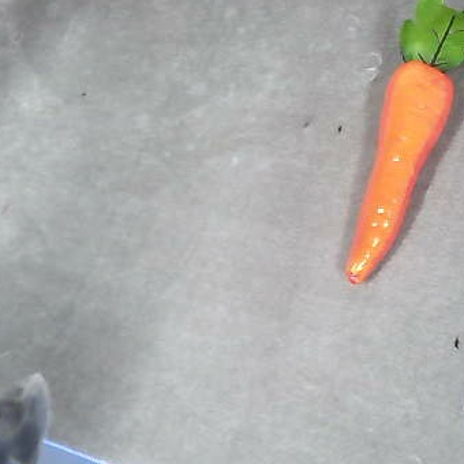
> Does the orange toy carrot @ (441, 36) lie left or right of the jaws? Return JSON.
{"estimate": "right"}
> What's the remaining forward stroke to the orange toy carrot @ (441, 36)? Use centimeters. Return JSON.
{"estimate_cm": 27.9}
